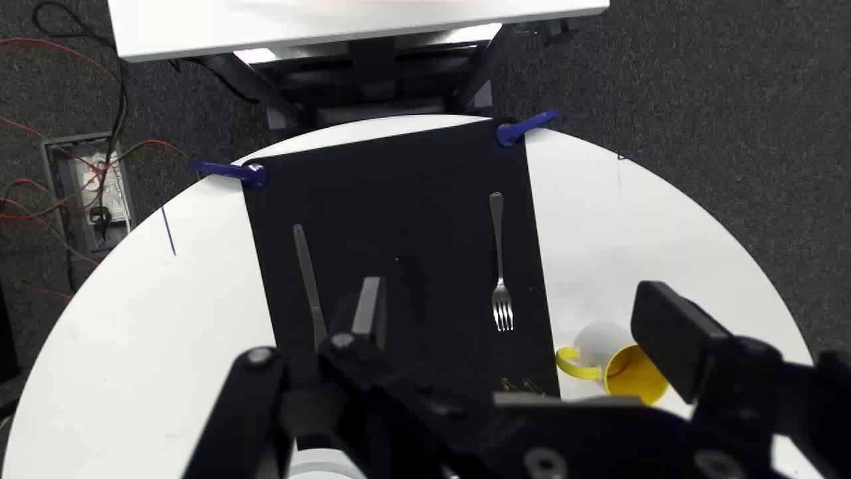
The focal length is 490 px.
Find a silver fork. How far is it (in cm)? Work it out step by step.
Location: (500, 298)
Opposite edges: (492, 193), (504, 331)
Apparent size = sqrt((504 - 492)**2 + (331 - 193)**2) = 139 px
Physical size ~ 18.0 cm
Distance = focal length * physical size / apparent size = 490 * 18.0 / 139 = 63.5 cm
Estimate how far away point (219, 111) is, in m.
1.296
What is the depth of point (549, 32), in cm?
61.7
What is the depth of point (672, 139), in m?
1.317
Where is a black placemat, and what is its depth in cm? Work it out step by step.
Location: (385, 195)
Opposite edges: (266, 294), (539, 255)
Apparent size = sqrt((539 - 266)**2 + (294 - 255)**2) = 276 px
Physical size ~ 35.3 cm
Distance = focal length * physical size / apparent size = 490 * 35.3 / 276 = 62.7 cm
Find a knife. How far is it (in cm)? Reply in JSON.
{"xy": [302, 251], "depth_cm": 61.4}
